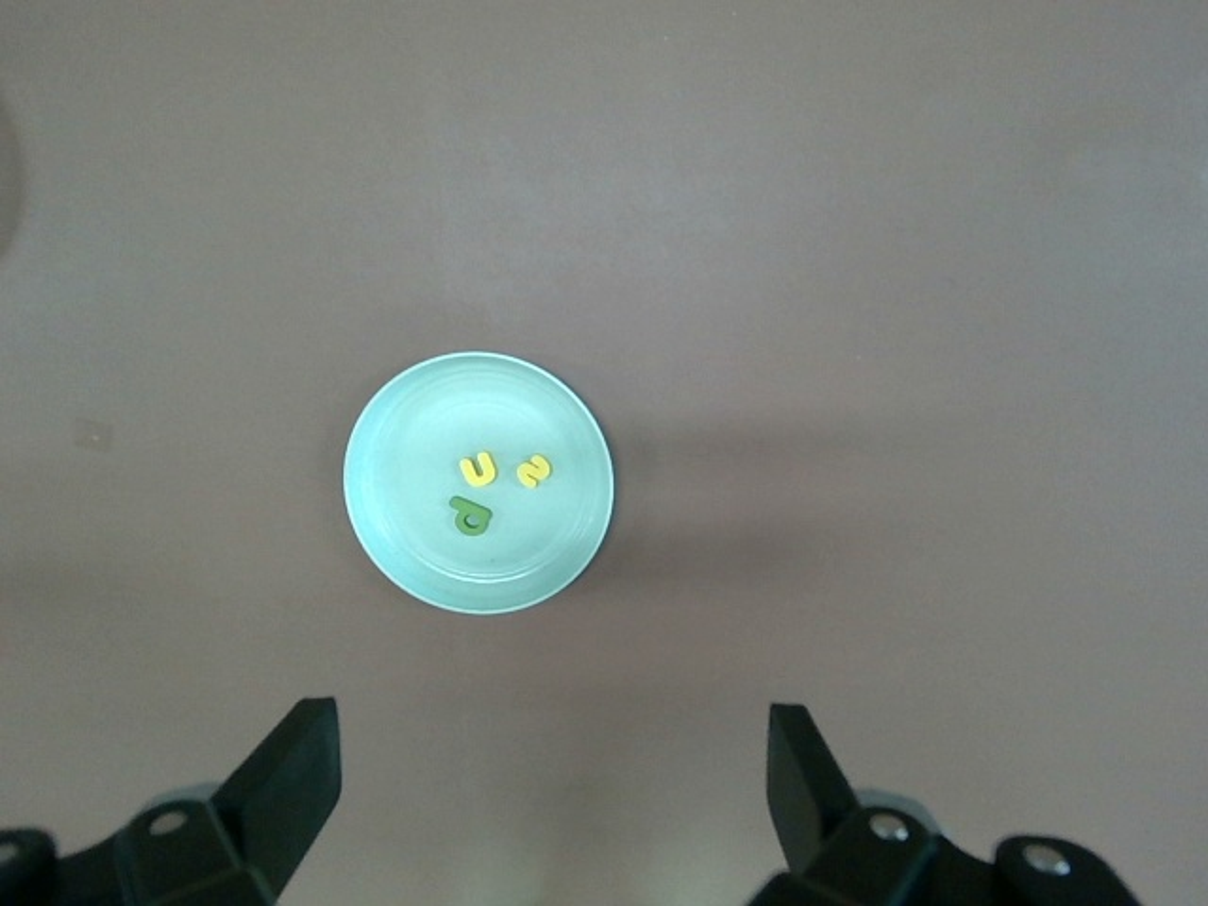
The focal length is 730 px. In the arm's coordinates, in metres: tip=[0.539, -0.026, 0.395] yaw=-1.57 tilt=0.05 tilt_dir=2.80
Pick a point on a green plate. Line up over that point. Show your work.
Green plate: at (476, 463)
Going straight down, the gripper lands at: (598, 451)
Offset right in the picture ~ -0.092 m
Offset up in the picture ~ -0.010 m
Picture right, in the arm's axes = (cos(yaw), sin(yaw)) = (cos(-1.57), sin(-1.57)) = (0.001, -1.000)
Picture up, in the arm's axes = (-sin(yaw), cos(yaw)) = (1.000, 0.001)
Move = offset right * picture right + offset up * picture up = -0.092 * (0.001, -1.000) + (-0.010) * (1.000, 0.001) = (-0.010, 0.092) m
New position = tip + move = (0.539, -0.026) + (-0.010, 0.092) = (0.529, 0.066) m
Distance to move = sqrt((-0.010)**2 + 0.092**2) = 0.093 m
Lined up before the move (within 0.02 m)? 0.093 >= 0.02, so no
